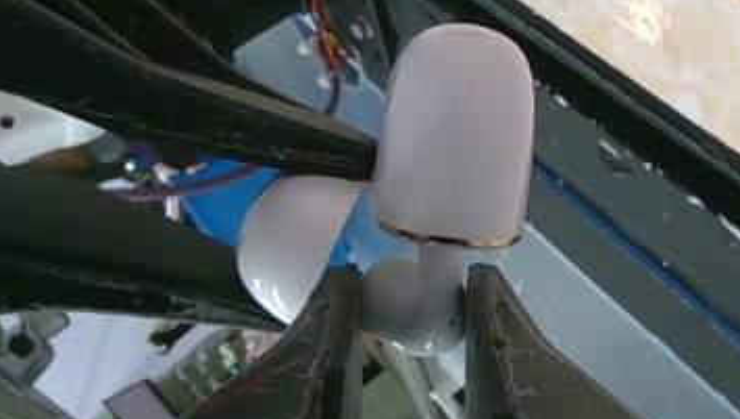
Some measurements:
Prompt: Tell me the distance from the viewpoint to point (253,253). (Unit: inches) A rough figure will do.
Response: 5 in

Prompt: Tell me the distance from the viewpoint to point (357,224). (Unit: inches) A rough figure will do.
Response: 6 in

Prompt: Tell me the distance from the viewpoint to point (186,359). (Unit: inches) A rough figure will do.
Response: 142 in

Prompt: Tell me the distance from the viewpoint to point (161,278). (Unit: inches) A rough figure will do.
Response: 5 in

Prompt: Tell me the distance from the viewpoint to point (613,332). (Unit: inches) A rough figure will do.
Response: 18 in

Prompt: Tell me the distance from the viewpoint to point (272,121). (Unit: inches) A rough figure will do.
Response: 5 in

